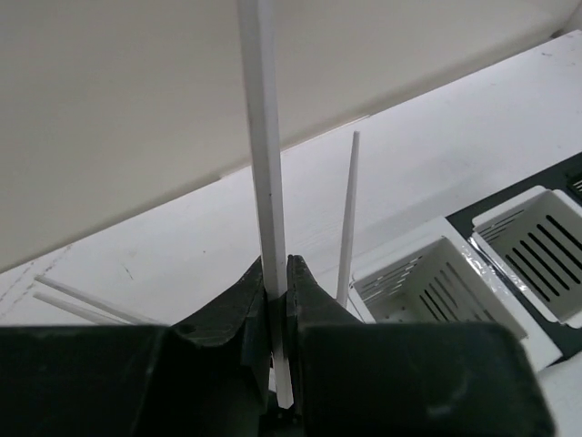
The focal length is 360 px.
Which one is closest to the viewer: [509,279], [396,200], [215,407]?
[215,407]

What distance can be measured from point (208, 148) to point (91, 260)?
0.172m

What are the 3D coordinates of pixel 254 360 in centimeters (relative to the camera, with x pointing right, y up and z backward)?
(-0.9, -3.0, -7.8)

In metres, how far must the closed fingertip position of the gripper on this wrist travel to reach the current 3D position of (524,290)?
0.162

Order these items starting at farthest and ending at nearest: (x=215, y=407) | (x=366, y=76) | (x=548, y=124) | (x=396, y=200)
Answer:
(x=548, y=124)
(x=366, y=76)
(x=396, y=200)
(x=215, y=407)

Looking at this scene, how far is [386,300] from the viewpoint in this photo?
0.313m

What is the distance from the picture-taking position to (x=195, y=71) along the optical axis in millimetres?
316

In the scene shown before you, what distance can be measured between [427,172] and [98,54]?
14.24 inches

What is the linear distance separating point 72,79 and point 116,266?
0.609ft

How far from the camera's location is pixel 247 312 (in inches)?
3.34

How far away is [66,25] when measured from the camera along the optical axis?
24.1 cm

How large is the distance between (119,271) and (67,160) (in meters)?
0.120

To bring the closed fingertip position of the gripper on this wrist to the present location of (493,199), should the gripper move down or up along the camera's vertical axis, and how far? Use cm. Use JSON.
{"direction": "up", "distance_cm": 3.3}

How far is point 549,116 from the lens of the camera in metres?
0.490

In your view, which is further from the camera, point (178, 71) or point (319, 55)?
point (319, 55)

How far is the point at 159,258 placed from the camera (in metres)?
0.375

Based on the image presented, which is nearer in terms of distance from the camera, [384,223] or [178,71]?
[178,71]

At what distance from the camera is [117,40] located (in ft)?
0.867

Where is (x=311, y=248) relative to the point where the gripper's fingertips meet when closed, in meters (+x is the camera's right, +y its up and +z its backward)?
(0.025, -0.010, -0.231)

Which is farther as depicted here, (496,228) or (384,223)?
(384,223)

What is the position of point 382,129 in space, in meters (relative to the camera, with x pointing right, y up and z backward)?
(0.119, 0.126, -0.476)

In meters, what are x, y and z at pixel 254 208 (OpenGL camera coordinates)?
(-0.045, 0.017, -0.408)

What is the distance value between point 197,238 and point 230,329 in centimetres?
32.7

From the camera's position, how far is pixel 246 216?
403mm

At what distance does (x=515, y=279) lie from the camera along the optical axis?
0.218m

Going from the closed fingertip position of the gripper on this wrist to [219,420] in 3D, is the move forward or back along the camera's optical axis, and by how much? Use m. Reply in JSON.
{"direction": "back", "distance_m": 0.091}

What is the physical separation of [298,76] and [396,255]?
0.808ft
